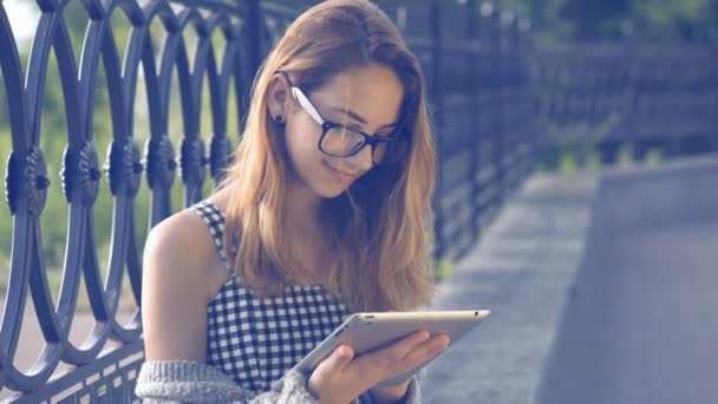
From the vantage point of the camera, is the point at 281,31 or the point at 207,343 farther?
the point at 281,31

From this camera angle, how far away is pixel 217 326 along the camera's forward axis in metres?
2.29

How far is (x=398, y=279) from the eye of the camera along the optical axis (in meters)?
2.53

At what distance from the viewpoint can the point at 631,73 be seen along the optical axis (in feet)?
55.5

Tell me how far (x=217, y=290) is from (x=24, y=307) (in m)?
0.31

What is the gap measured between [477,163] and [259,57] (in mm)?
5420

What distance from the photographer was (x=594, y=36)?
23.9m

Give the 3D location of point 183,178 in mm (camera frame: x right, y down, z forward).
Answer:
(-385, -51, 3256)

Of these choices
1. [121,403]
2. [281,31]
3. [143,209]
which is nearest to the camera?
[121,403]

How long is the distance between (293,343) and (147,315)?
0.88 feet

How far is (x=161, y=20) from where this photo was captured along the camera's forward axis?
10.4 ft

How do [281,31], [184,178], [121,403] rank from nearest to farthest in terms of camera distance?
[121,403]
[184,178]
[281,31]

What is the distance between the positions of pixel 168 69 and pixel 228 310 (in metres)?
0.97

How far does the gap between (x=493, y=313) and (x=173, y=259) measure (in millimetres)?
3822

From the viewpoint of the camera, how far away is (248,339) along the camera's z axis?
7.61 feet

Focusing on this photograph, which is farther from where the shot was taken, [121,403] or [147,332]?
[121,403]

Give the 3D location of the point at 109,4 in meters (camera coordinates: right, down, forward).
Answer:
(-0.45, -0.36, 2.69)

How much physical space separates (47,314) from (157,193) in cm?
68

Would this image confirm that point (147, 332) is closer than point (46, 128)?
Yes

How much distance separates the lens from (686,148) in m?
19.6

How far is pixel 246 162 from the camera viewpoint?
2.37 meters

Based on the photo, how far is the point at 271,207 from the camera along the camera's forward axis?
2314mm

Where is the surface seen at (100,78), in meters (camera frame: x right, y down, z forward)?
(-1.42, -0.68, 8.17)
